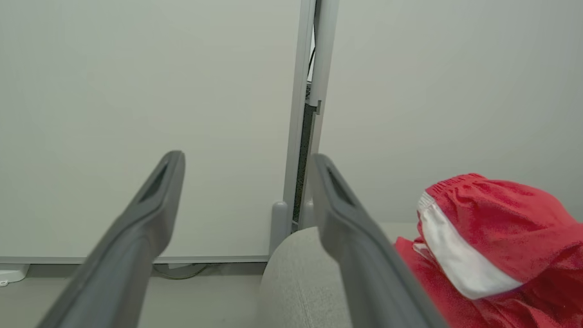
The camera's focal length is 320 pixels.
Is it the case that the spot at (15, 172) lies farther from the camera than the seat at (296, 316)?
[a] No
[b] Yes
b
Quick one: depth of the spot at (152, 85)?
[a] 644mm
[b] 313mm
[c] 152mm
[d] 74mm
a
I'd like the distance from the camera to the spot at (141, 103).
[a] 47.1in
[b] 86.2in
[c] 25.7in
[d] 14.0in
c
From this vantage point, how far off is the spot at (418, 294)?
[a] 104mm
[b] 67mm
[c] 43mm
b
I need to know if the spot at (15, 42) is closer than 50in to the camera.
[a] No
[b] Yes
b
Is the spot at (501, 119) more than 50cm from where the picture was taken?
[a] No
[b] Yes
b
